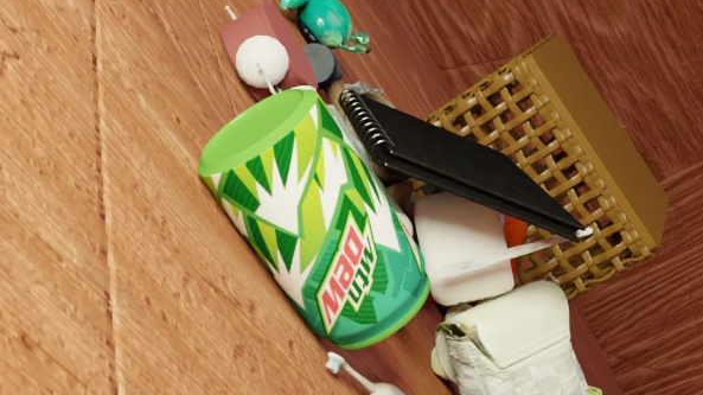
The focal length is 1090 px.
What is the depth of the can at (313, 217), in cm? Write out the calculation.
Opposite edges: (242, 112), (397, 331)
True size parallel to the image plane: about 16.0 cm
Size in pixels = sqrt((397 - 242)^2 + (331 - 112)^2) = 268 px
Depth = focal length * true size / size in pixels = 1090 * 16.0 / 268 = 65.1 cm
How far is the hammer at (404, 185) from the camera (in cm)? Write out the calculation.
Opposite edges: (352, 83), (458, 303)
True size parallel to the image plane: about 29.1 cm
Size in pixels = sqrt((458 - 352)^2 + (303 - 83)^2) = 244 px
Depth = focal length * true size / size in pixels = 1090 * 29.1 / 244 = 130.0 cm
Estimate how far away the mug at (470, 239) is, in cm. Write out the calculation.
Opposite edges: (447, 192), (469, 303)
True size parallel to the image plane: about 9.5 cm
Size in pixels = sqrt((469 - 447)^2 + (303 - 192)^2) = 113 px
Depth = focal length * true size / size in pixels = 1090 * 9.5 / 113 = 91.6 cm
